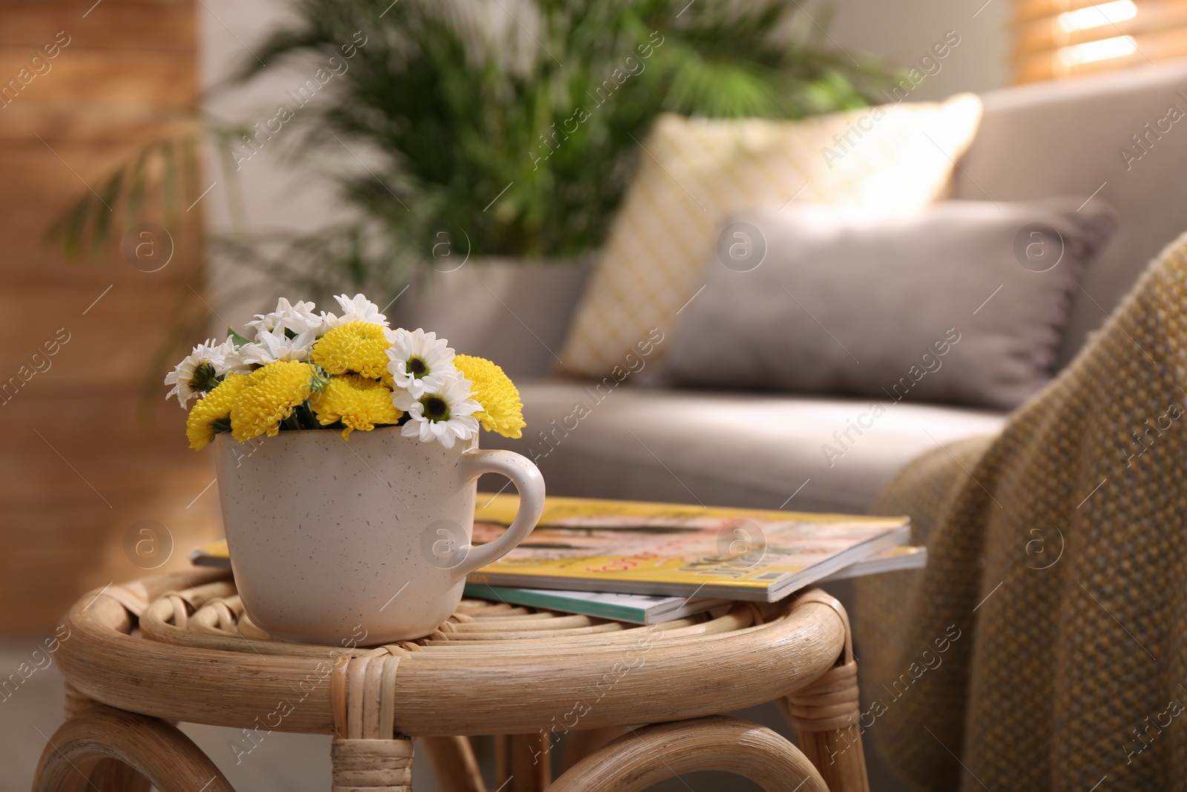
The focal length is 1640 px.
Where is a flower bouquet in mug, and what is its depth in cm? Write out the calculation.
Position in the image: (350, 469)
Endpoints: (258, 316), (443, 619)
Size in the image = √((443 − 258)² + (619 − 316)²) = 355 px
Actual size ≈ 16.0 cm
Depth = focal length × actual size ÷ size in the image = 1640 × 16.0 ÷ 355 = 73.9 cm
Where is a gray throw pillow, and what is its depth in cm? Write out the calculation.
Position in the image: (890, 302)
Endpoints: (676, 326), (1107, 237)
Size in the image = √((1107 − 676)² + (326 − 237)²) = 440 px
Actual size ≈ 38.0 cm
Depth = focal length × actual size ÷ size in the image = 1640 × 38.0 ÷ 440 = 141.6 cm
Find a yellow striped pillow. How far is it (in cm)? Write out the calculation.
Position in the image: (737, 183)
Endpoints: (570, 326), (969, 94)
Size in the image = √((969 − 570)² + (326 − 94)²) = 462 px
Actual size ≈ 46.9 cm
Depth = focal length × actual size ÷ size in the image = 1640 × 46.9 ÷ 462 = 166.5 cm
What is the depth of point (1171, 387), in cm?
87.4
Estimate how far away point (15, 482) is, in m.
2.071
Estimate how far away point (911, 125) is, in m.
1.574
